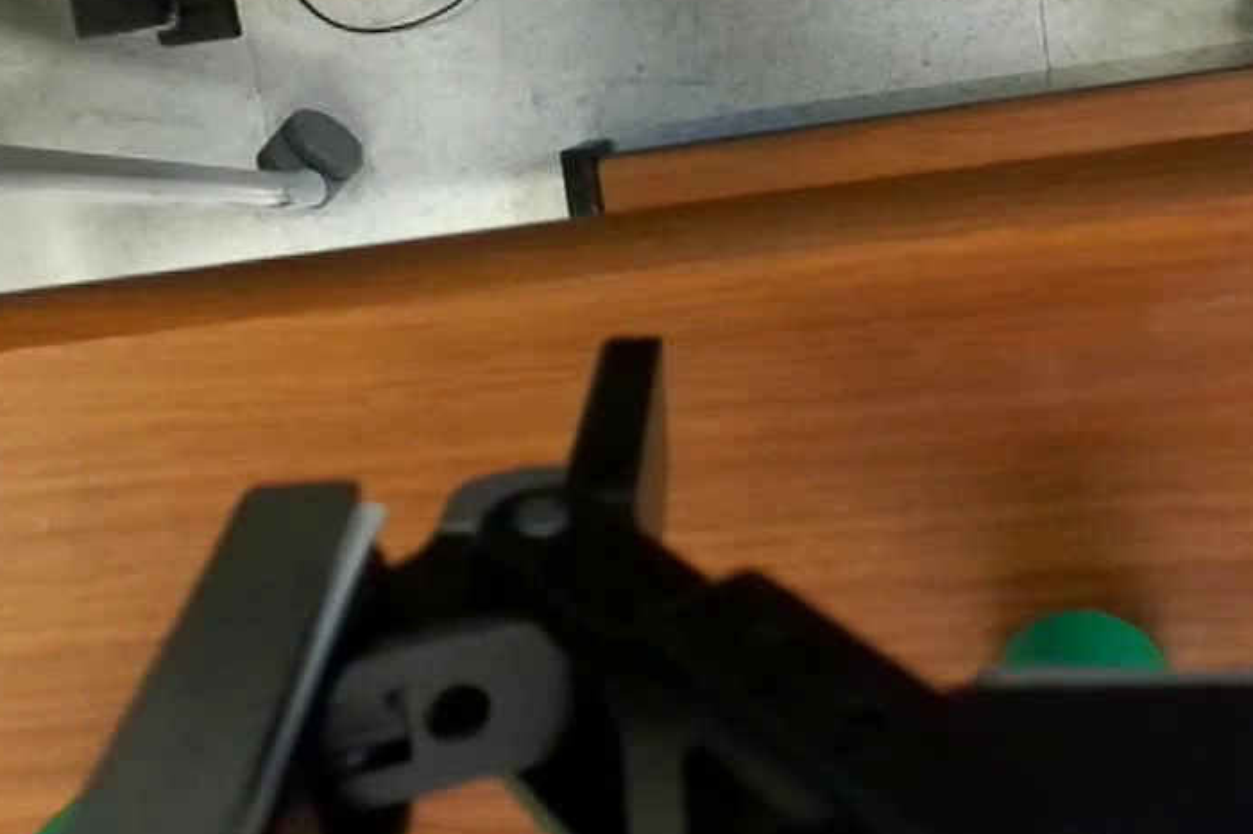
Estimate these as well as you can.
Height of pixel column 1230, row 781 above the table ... 14 cm
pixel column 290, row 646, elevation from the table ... 13 cm
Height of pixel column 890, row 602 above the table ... 0 cm
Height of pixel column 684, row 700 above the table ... 14 cm
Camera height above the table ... 22 cm
